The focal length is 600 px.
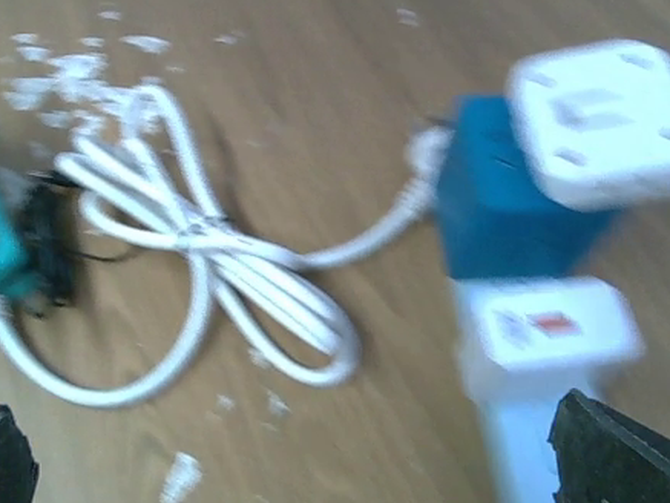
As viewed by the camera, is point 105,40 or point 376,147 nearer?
point 376,147

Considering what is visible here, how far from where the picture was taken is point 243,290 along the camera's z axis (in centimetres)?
27.7

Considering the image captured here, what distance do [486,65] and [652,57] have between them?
0.528ft

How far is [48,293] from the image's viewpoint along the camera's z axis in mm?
279

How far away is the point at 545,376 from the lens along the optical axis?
0.723ft

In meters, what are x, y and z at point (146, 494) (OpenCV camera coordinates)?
(-0.080, 0.103, 0.250)

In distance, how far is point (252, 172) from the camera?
335 mm

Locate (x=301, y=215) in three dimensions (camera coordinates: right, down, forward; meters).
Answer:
(-0.018, -0.020, 0.323)

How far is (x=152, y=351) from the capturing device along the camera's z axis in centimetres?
28.0

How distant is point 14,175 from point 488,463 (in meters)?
0.287

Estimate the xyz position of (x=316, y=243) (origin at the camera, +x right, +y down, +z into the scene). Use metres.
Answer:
(-0.010, -0.005, 0.315)

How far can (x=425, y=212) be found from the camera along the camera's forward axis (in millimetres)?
328

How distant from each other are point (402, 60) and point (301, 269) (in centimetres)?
16.6

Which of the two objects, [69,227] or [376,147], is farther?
[376,147]

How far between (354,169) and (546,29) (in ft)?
0.583

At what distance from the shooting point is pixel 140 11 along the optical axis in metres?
0.395

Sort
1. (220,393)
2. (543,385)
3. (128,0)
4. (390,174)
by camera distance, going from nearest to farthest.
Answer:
1. (543,385)
2. (220,393)
3. (390,174)
4. (128,0)

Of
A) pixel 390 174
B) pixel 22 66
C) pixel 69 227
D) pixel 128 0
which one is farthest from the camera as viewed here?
pixel 128 0

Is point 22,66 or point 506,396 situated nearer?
point 506,396

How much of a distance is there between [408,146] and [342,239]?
2.96 inches

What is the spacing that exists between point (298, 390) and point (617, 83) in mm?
182

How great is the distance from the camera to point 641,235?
1.082 ft

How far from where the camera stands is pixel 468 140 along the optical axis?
244mm
